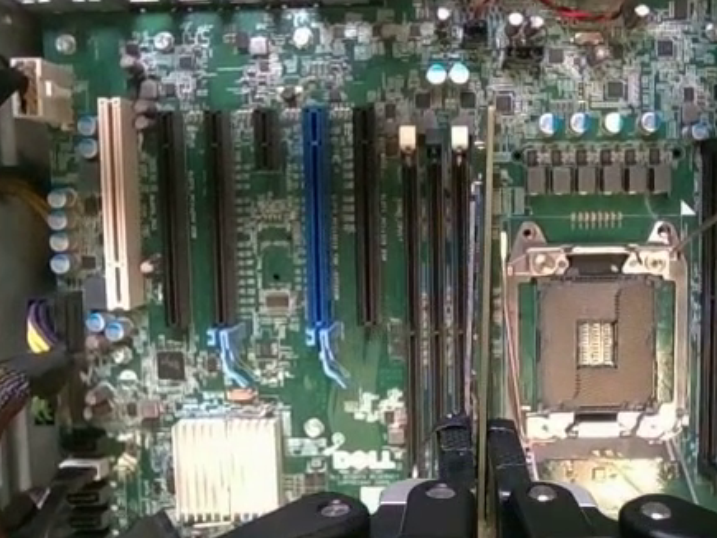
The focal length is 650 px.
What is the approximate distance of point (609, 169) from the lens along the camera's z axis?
0.25 meters

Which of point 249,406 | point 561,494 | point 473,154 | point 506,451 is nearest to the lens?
point 561,494

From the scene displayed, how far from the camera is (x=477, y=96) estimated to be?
0.861 ft

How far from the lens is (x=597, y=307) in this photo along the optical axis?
0.26 metres

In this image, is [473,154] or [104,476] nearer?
[473,154]

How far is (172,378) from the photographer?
288 millimetres

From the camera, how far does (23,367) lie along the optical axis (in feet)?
0.73

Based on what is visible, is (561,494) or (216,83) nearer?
(561,494)

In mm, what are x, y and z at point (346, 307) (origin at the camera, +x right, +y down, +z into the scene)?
(-4, 16, 277)

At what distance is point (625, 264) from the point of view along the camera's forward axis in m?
0.26

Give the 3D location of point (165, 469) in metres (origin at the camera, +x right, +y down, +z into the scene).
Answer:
(-0.083, 0.087, 0.294)

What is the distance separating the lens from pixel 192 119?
0.28 meters

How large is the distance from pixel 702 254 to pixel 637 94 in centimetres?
7.2

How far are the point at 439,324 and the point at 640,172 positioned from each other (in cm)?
10.3

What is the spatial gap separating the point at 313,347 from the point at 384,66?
0.397 feet

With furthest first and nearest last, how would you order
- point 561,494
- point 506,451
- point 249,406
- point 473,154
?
point 249,406 → point 473,154 → point 506,451 → point 561,494

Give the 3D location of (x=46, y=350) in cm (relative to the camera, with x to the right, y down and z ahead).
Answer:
(-10.7, 2.8, 23.4)

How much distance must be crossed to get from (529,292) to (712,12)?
13.7 centimetres

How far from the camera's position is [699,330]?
0.26m

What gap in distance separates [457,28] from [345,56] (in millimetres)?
48

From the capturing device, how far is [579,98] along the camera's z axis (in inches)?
10.13

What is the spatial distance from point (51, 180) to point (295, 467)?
161 millimetres

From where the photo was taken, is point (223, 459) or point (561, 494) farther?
point (223, 459)
